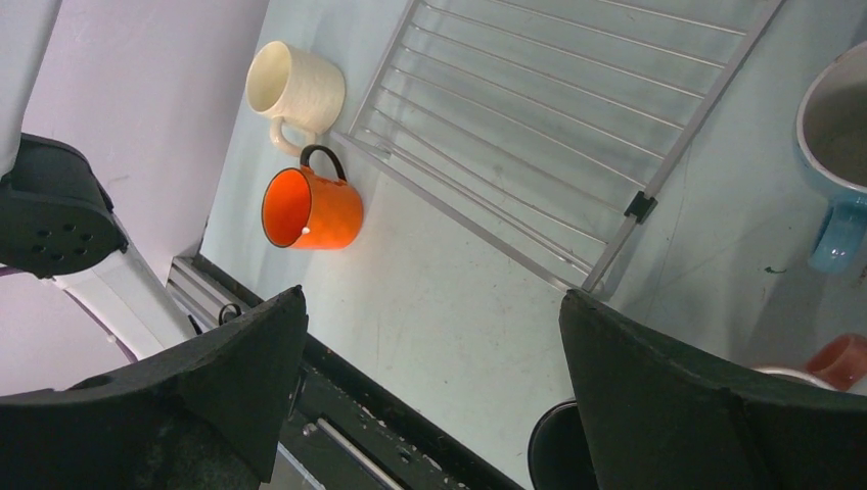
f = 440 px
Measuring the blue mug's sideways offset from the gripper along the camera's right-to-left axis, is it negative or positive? negative
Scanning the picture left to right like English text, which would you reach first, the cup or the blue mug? the cup
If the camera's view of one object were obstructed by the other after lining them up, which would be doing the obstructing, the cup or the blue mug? the blue mug
